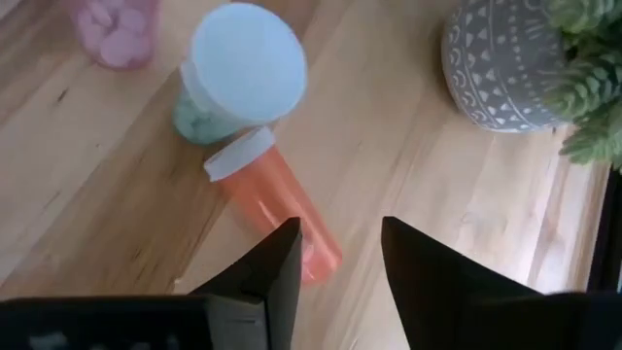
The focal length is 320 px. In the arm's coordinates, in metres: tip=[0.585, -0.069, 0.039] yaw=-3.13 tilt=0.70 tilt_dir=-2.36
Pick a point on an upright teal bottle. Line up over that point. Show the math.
Upright teal bottle: at (245, 66)
Spot straight below the gripper: (298, 224)
Error right in the image ≈ -0.047 m
Error up in the image ≈ 0.037 m
Image right, in the arm's axes = (cos(yaw), sin(yaw)) = (cos(-3.13), sin(-3.13)) = (-1.000, -0.012)
Image up, in the arm's axes = (-sin(yaw), cos(yaw)) = (0.012, -1.000)
Move = error right × image right + error up × image up = -0.047 × (-1.000, -0.012) + 0.037 × (0.012, -1.000) = (0.047, -0.036) m
Goal = tip + move = (0.585, -0.069) + (0.047, -0.036) = (0.632, -0.105) m
Distance to move = √(0.047² + (-0.036)²) = 0.059 m
Already lined up (within 0.02 m)? 0.059 ≥ 0.02, so no
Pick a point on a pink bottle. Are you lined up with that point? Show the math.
Pink bottle: at (274, 206)
Spot straight below the gripper: (298, 224)
Error right in the image ≈ -0.015 m
Error up in the image ≈ 0.007 m
Image right, in the arm's axes = (cos(yaw), sin(yaw)) = (cos(-3.13), sin(-3.13)) = (-1.000, -0.012)
Image up, in the arm's axes = (-sin(yaw), cos(yaw)) = (0.012, -1.000)
Move = error right × image right + error up × image up = -0.015 × (-1.000, -0.012) + 0.007 × (0.012, -1.000) = (0.015, -0.007) m
Goal = tip + move = (0.585, -0.069) + (0.015, -0.007) = (0.600, -0.076) m
Distance to move = √(0.015² + (-0.007)²) = 0.017 m
Lined up (within 0.02 m)? 0.017 < 0.02, so yes
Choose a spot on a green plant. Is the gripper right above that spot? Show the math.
Green plant: at (594, 83)
Spot straight below the gripper: (298, 224)
Error right in the image ≈ 0.076 m
Error up in the image ≈ 0.052 m
Image right, in the arm's axes = (cos(yaw), sin(yaw)) = (cos(-3.13), sin(-3.13)) = (-1.000, -0.012)
Image up, in the arm's axes = (-sin(yaw), cos(yaw)) = (0.012, -1.000)
Move = error right × image right + error up × image up = 0.076 × (-1.000, -0.012) + 0.052 × (0.012, -1.000) = (-0.075, -0.053) m
Goal = tip + move = (0.585, -0.069) + (-0.075, -0.053) = (0.510, -0.122) m
Distance to move = √((-0.075)² + (-0.053)²) = 0.092 m
Lined up (within 0.02 m)? 0.092 ≥ 0.02, so no
